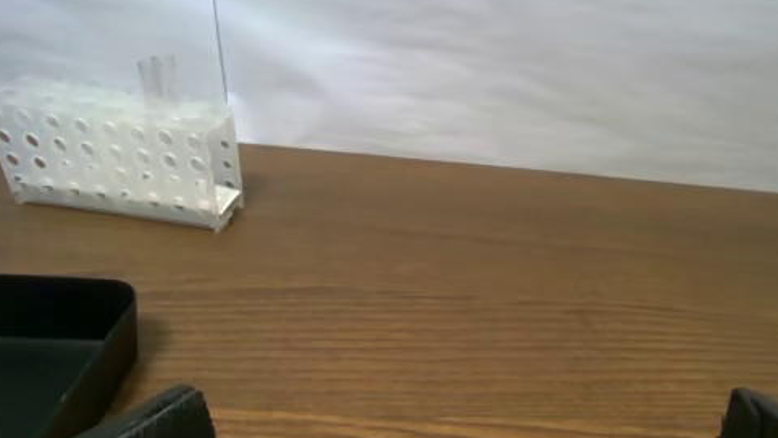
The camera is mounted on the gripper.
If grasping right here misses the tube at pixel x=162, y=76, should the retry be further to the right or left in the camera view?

left

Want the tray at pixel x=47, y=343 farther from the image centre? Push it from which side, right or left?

right

